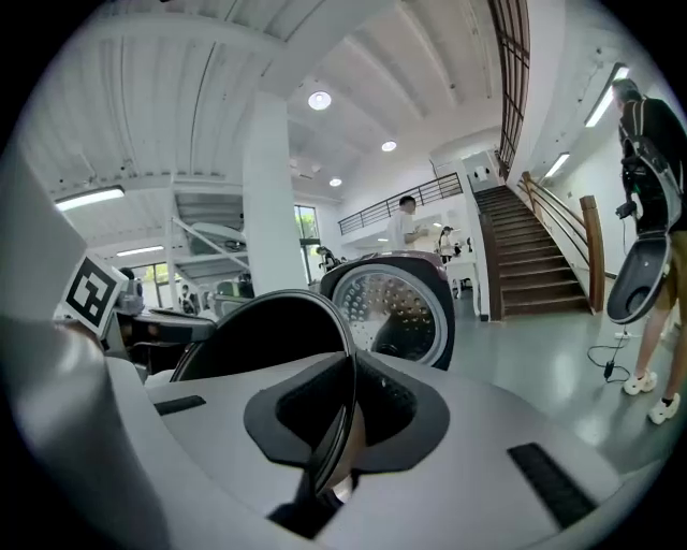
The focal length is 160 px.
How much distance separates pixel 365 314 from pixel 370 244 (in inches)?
260.13

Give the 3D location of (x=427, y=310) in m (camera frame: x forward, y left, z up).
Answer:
(0.234, -0.118, -0.057)

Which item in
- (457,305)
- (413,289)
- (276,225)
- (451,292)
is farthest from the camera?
(457,305)

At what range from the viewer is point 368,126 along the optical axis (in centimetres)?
401.5

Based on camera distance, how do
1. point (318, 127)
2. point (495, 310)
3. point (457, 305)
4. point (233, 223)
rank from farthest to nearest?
1. point (318, 127)
2. point (457, 305)
3. point (495, 310)
4. point (233, 223)

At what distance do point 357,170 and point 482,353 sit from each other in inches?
281.10

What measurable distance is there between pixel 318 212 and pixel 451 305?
745.5 centimetres

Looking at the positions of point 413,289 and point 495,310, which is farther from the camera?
point 495,310

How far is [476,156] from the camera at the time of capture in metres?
3.665

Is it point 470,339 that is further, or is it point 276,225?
point 470,339

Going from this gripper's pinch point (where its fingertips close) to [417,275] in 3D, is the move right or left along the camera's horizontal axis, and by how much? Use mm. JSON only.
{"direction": "right", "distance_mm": 101}

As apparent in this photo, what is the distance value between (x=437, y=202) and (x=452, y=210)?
23.68 inches

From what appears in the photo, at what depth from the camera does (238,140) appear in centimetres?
121.8

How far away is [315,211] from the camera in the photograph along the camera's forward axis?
6945 millimetres

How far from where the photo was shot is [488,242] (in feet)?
5.001

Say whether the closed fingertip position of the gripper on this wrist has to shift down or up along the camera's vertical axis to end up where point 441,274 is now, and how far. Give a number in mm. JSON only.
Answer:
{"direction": "up", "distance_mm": 52}

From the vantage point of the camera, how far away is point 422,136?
4272mm

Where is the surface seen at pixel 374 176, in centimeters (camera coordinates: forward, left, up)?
(591.1, -90.2, 392.2)

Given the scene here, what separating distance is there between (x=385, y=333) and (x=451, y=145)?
660.6 cm

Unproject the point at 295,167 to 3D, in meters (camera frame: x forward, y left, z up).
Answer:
(5.054, 2.021, 3.870)

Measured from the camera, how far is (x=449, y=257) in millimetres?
3587

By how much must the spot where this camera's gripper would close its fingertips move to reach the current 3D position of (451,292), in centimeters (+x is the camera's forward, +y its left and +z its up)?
(8.9, -14.0, 2.8)

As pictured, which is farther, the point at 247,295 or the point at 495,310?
the point at 495,310

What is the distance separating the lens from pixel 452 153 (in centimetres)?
410.6

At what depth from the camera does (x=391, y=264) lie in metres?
0.243

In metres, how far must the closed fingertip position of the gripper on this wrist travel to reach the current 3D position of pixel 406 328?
0.192

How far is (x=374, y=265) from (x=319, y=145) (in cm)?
614.9
